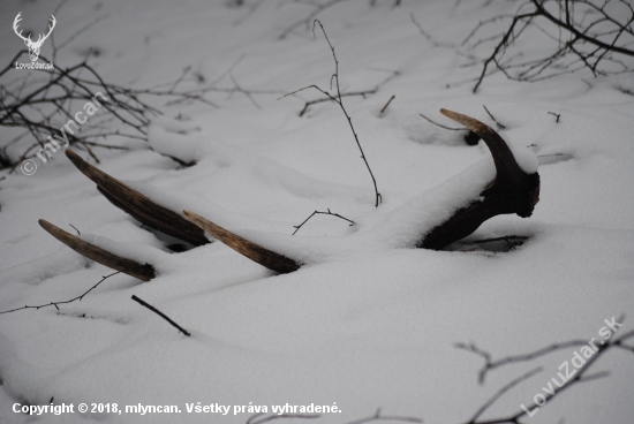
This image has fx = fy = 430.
* **true width of the deer antler at pixel [438, 237]:** 29 centimetres
* **measured depth of the deer antler at pixel [438, 237]:** 60 centimetres
* **the black twig in snow at pixel [324, 213] range from camera:** 72 centimetres
